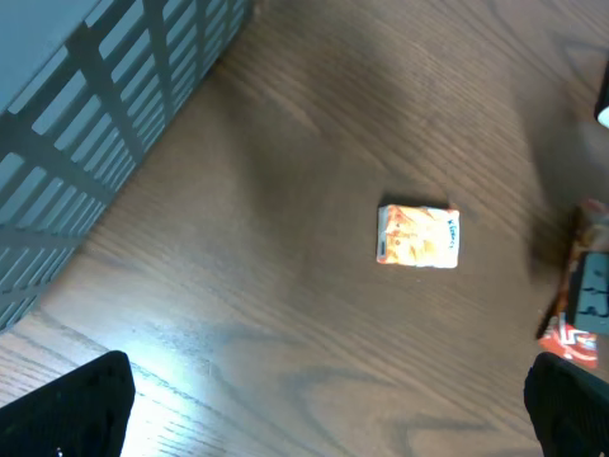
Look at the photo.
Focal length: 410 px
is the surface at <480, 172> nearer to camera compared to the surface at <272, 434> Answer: No
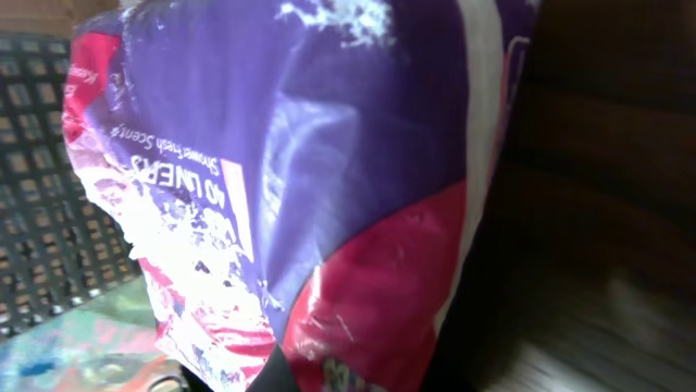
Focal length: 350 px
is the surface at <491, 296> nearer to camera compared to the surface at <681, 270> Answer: No
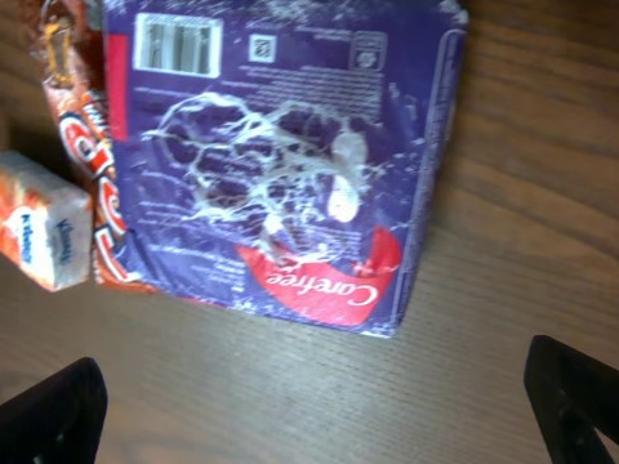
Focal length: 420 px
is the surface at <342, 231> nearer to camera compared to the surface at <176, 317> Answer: Yes
